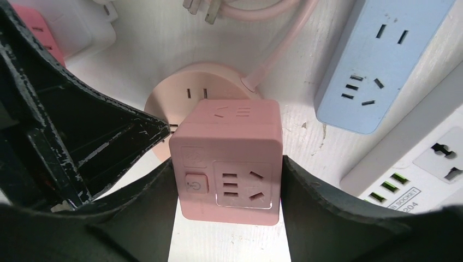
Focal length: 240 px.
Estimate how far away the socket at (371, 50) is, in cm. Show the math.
True span ≈ 4.7 cm
Opposite edges: (342, 33), (409, 74)
Span in pixels = √((409 − 342)² + (74 − 33)²) = 79 px
Distance from the camera = focal length × true span / span in pixels = 240 × 4.7 / 79 = 14.3 cm
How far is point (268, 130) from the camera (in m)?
0.12
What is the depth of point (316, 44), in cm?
16.9
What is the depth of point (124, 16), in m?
0.19
